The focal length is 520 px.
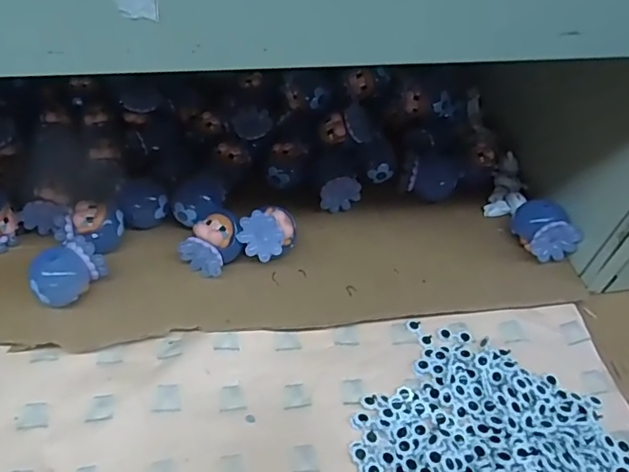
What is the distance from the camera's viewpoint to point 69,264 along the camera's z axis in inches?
14.30

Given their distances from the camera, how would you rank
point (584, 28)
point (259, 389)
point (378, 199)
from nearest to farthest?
point (584, 28) < point (259, 389) < point (378, 199)

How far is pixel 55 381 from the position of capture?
351 millimetres

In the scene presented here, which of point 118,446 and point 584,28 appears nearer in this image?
point 584,28

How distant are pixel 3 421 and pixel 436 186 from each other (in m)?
0.386

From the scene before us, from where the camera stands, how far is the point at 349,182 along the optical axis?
45.5 cm

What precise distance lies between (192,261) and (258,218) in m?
0.064

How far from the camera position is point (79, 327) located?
0.366m

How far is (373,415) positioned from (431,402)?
0.042 metres

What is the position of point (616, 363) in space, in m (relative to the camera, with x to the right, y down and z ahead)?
(0.226, 0.096, 0.417)

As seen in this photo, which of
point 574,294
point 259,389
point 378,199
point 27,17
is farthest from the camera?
point 378,199

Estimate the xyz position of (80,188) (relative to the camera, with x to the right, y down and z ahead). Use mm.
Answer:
(-192, -39, 413)

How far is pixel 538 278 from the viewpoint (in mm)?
447

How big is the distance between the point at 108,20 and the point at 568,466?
0.359 m

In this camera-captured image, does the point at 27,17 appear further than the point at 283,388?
No

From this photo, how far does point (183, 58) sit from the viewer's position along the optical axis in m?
0.229

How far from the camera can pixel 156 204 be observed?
41.9cm

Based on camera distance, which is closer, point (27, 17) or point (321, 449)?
point (27, 17)

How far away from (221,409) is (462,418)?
164 millimetres

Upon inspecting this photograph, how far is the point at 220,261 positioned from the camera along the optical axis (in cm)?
39.5

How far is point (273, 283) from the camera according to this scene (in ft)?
1.350

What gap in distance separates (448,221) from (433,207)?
0.76 inches

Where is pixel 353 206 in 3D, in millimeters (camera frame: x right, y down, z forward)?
(34, -27, 475)
